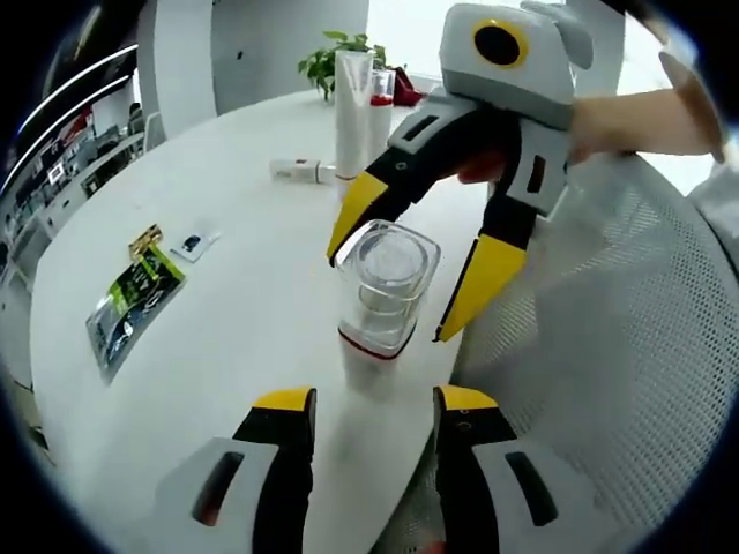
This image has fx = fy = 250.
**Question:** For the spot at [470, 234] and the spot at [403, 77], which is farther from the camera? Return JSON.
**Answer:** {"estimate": "spot at [403, 77]"}

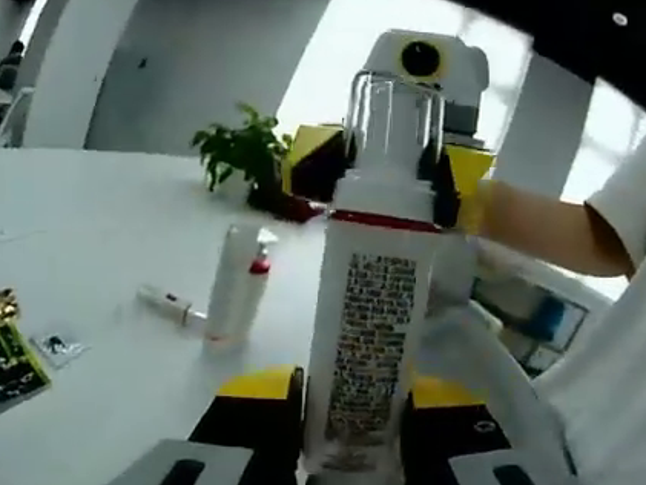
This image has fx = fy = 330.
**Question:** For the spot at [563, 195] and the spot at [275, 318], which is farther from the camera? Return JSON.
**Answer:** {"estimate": "spot at [563, 195]"}

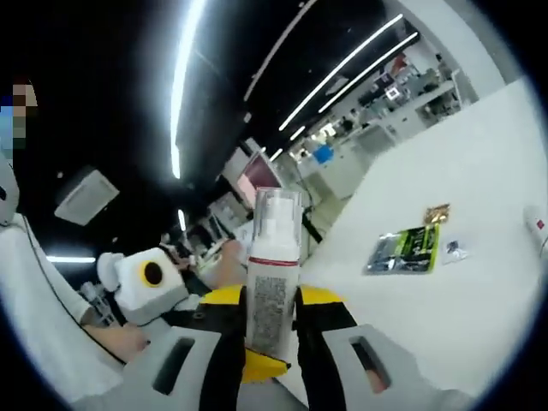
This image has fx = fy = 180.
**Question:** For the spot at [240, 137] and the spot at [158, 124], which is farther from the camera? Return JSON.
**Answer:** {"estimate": "spot at [158, 124]"}

